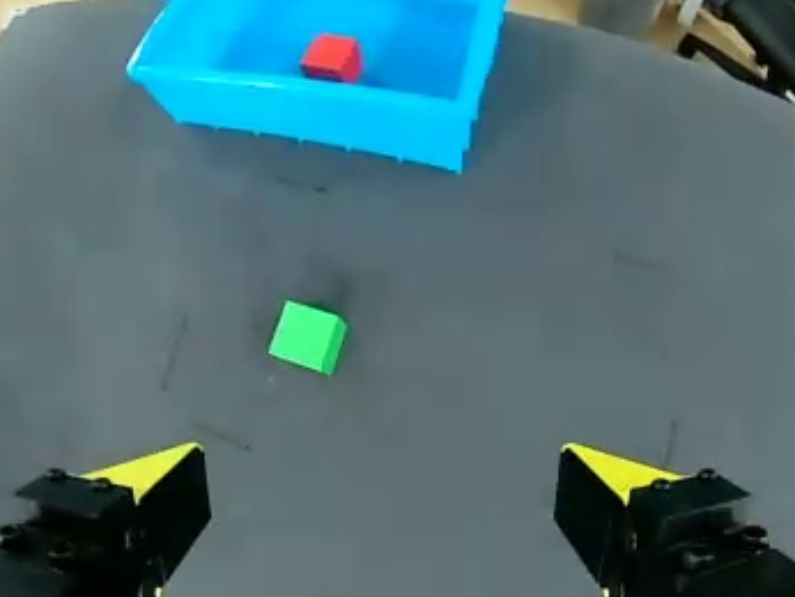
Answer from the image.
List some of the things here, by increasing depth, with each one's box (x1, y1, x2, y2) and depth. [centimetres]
1. green cube: [269, 301, 347, 374]; 24.3 cm
2. red cube: [301, 34, 363, 83]; 28.7 cm

